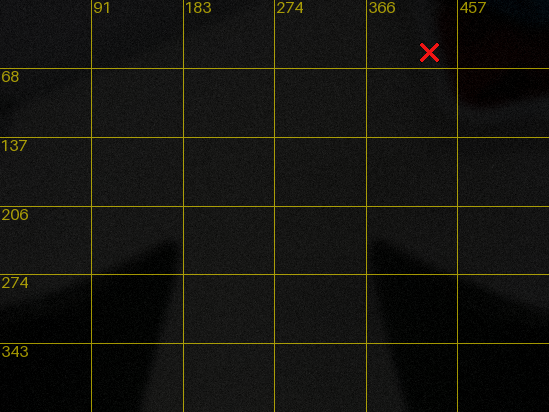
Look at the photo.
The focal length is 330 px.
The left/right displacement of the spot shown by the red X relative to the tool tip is 13.1 cm right.
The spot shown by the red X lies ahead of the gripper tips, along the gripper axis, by 20.0 cm.
